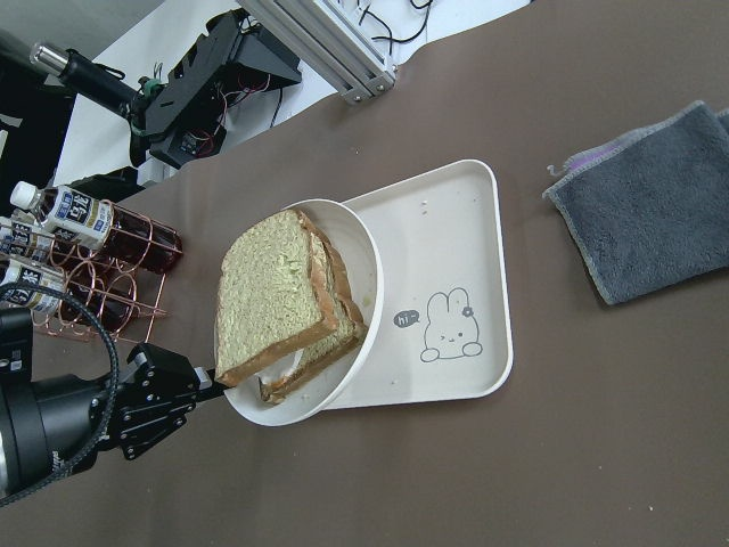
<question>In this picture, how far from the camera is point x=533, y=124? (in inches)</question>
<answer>Roughly 18.9 in.</answer>
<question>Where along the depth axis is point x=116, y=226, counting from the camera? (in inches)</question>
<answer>Roughly 26.8 in.</answer>
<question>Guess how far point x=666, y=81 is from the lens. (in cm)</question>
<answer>Roughly 41.8 cm.</answer>
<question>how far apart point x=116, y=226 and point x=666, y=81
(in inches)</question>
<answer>Roughly 24.7 in.</answer>
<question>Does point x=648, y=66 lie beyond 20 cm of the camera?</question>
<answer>Yep.</answer>
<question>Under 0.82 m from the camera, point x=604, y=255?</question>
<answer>Yep.</answer>
